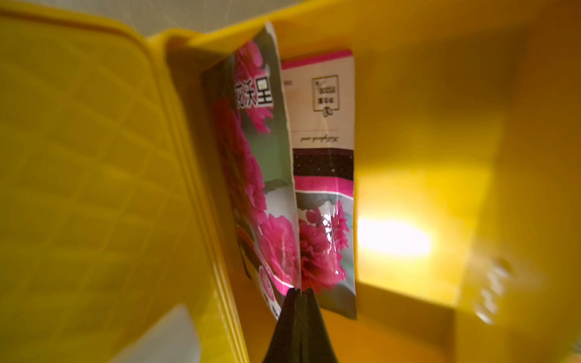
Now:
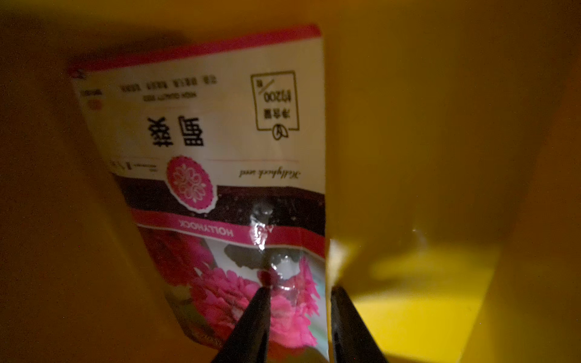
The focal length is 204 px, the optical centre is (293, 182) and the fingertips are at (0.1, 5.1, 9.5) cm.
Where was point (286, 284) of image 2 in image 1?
[326, 225]
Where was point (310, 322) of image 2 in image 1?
[342, 255]
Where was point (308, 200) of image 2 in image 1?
[343, 155]
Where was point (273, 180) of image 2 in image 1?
[321, 143]
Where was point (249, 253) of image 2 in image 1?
[302, 197]
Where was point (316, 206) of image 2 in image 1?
[348, 159]
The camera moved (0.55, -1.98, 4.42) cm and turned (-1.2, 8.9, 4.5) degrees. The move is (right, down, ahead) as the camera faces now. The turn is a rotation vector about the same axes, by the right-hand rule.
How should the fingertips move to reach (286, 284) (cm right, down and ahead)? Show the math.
Match in image 1: (326, 225)
Lens distortion: small
Corrected for the turn = (326, 225) rotated by (1.2, -8.9, -4.5) degrees = (297, 219)
Parallax in y = 219 - 284 = -65 px
Pixels from centre = 219 - 182 = 37 px
Depth = (focal length × move down - pixels from centre × move ahead) / parallax = (204 × (-1.98) - 37 × 4.42) / (-65) = (-403.92 - 163.54) / (-65) = -567.46 / (-65) = 8.7 cm
Right of the camera ≈ -0.3 cm
Down from the camera ≈ 4.1 cm
From the fingertips = (right, down, depth) - fingertips = (-0.3, 4.1, 8.7) - (0.1, 5.1, 9.5) = (-0.4, -1.0, -0.8) cm
Between the fingers? maybe
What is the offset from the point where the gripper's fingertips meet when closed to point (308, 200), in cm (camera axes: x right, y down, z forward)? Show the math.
Match in image 1: (343, 155)
Lens distortion: small, but non-square pixels can throw off triangulation
Estimated depth ≈ 7.7 cm
Right of the camera = (x - centre x) × depth / focal length = (308 - 293) × 7.7 / 204 = 0.6 cm
Down from the camera = (y - centre y) × depth / focal length = (200 - 182) × 7.7 / 204 = 0.7 cm
From the fingertips = (right, down, depth) - fingertips = (0.6, 0.7, 7.7) - (0.1, 5.1, 9.5) = (0.5, -4.4, -1.8) cm
Between the fingers? no
